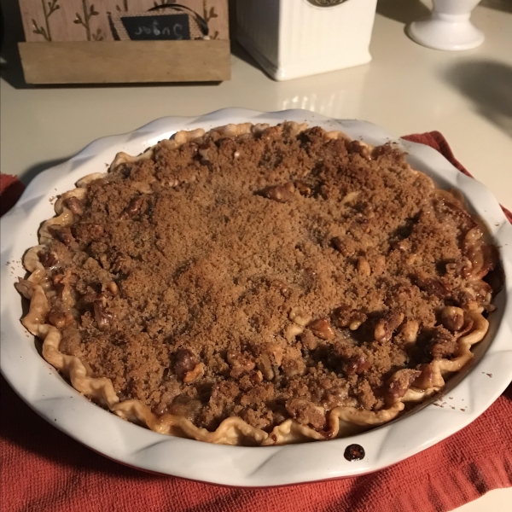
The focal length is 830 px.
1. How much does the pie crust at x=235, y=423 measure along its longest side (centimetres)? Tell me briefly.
21.6 cm, roughly.
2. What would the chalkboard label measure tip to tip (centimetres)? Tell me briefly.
It's 4.9 cm long.
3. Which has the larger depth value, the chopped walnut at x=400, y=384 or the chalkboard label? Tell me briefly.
My answer is the chalkboard label.
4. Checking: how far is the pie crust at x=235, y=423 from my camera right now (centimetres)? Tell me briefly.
37.5 cm from the camera.
